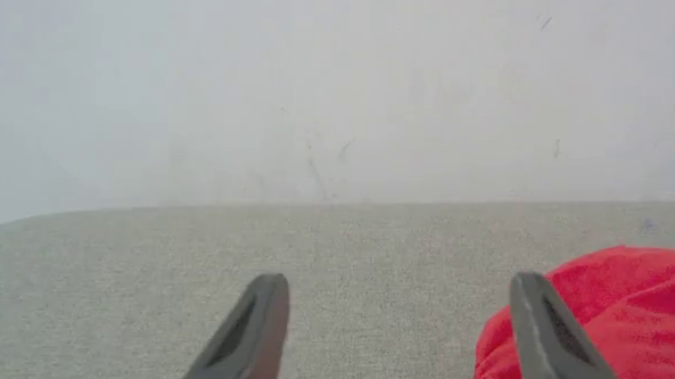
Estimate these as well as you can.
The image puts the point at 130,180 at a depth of 66.8 cm.
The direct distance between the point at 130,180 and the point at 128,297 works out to 33.1 cm.
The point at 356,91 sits 59.3 cm from the camera.
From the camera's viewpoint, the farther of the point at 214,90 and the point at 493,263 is the point at 214,90.
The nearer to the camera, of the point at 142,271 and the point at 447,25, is the point at 142,271.
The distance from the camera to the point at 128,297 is 36.2 cm.
